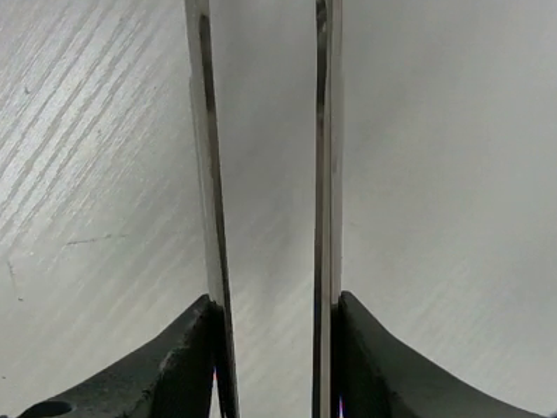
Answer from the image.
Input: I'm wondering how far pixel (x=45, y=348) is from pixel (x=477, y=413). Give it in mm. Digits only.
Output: 153
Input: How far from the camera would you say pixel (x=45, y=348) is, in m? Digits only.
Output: 0.180
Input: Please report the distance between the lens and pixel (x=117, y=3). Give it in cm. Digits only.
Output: 16.2
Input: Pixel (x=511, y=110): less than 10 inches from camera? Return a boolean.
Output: true
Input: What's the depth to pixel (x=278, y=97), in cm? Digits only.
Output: 17.5
